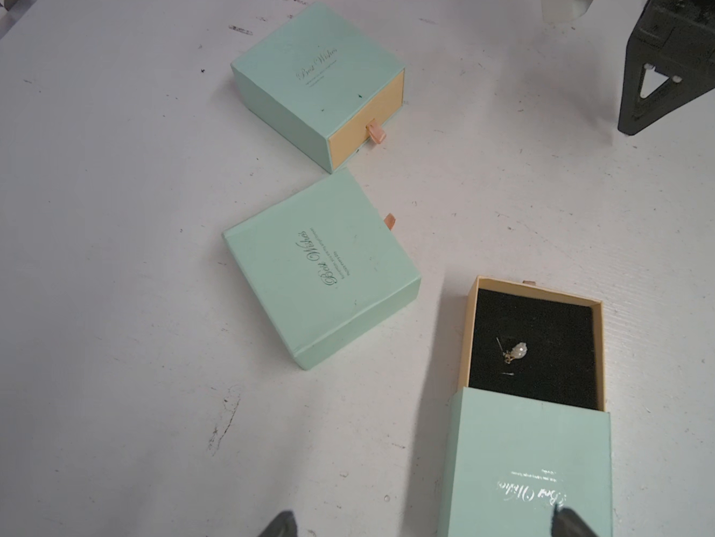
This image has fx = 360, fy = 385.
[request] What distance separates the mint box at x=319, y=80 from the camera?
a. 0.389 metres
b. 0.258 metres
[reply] b
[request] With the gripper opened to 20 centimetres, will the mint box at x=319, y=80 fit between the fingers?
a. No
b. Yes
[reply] b
